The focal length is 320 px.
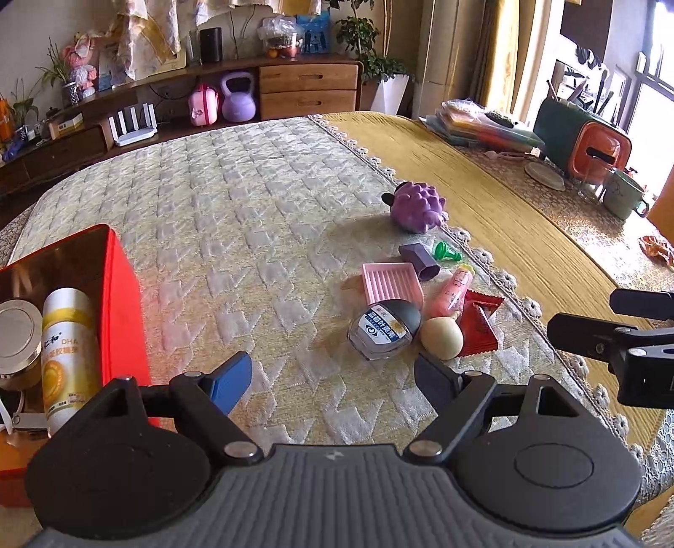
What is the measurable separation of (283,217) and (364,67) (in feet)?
4.95

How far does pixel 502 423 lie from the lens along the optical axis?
0.549 ft

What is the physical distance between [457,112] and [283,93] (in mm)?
1142

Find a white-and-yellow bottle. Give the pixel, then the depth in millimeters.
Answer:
(69, 354), 132 millimeters

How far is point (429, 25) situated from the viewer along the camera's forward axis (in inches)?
49.31

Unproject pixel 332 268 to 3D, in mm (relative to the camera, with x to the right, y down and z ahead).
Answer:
(0, -11, 263)

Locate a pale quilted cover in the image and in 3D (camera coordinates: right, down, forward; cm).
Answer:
(260, 235), at (-6.8, -4.3, 28.8)

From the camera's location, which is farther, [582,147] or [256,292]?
[582,147]

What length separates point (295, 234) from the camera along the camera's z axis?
0.29 m

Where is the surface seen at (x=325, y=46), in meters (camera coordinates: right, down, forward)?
(-0.047, -1.360, 1.458)

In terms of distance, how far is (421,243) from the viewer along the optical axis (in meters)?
0.29

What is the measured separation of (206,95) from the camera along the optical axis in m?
1.27

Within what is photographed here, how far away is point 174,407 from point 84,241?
0.20m

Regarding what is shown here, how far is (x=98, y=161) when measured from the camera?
124.2 centimetres

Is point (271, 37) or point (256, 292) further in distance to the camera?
point (271, 37)

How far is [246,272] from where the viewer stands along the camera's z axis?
254 millimetres

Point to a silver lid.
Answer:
(17, 332)

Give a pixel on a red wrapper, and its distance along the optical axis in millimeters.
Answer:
(477, 324), 204 millimeters

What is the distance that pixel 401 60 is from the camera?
4.833 ft

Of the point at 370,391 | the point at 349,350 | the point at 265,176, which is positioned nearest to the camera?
the point at 370,391

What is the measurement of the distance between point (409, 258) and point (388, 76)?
61.40 inches

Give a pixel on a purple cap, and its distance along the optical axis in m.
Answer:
[418, 254], 0.256 m
